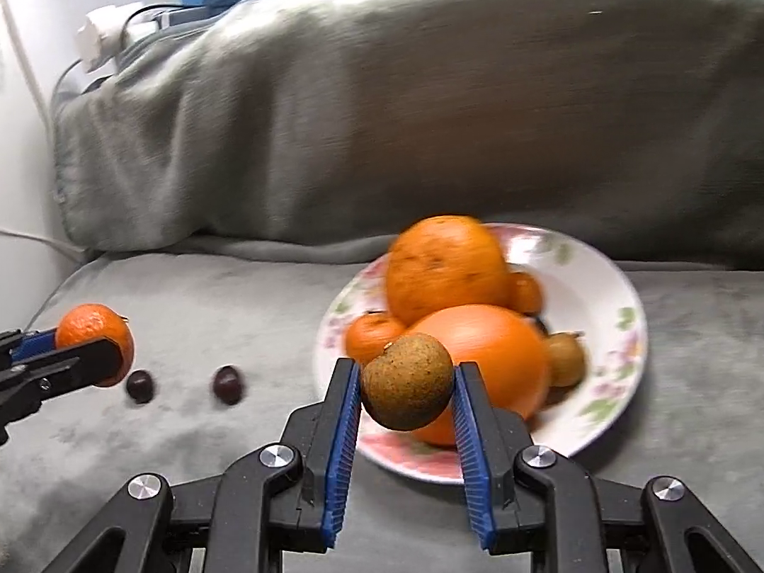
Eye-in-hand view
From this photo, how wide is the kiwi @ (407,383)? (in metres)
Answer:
0.027 m
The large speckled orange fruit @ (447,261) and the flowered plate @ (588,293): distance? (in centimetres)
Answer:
8.8 cm
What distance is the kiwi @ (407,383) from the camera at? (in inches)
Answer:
4.3 in
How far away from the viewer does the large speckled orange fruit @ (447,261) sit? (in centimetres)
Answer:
22.5 cm
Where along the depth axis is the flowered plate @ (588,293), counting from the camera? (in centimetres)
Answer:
23.7 cm
